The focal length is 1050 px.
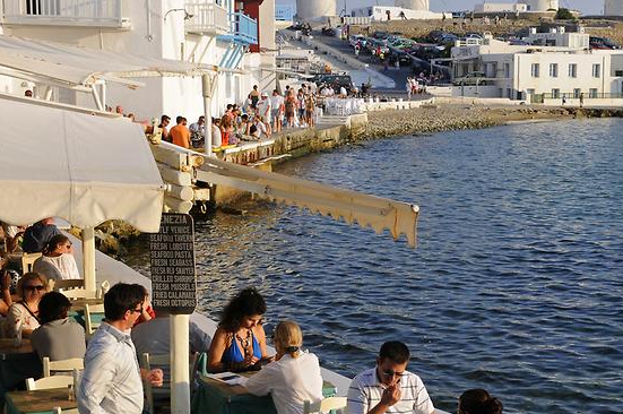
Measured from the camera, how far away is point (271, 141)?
38269 mm

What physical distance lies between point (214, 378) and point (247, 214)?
23.0m

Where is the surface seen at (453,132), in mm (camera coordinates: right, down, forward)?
(10647, -5538, 77688)

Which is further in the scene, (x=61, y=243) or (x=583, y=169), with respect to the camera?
(x=583, y=169)

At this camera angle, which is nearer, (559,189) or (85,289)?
(85,289)

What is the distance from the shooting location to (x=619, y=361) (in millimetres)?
15988

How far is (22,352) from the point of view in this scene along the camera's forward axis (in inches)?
348

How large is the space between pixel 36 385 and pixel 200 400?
1.30 m

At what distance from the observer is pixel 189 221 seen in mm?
7353

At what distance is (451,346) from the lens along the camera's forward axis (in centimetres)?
1691

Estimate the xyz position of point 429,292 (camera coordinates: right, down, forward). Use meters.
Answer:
(2.40, 1.74, 21.23)

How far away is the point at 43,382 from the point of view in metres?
7.74

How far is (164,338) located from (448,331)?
31.6 feet

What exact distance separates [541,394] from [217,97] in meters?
30.9

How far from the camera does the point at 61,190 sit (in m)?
5.52

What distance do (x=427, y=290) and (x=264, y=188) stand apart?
46.9 feet

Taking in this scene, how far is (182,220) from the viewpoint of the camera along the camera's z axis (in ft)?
24.1

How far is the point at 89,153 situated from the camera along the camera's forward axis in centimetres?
612

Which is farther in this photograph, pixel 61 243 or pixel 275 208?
pixel 275 208

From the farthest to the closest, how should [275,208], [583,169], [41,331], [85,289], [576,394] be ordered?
[583,169] > [275,208] > [576,394] > [85,289] > [41,331]

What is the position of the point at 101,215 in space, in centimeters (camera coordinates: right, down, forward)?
(-110, 4, 558)

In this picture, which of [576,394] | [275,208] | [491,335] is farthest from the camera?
[275,208]

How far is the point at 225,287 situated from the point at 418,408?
13734mm
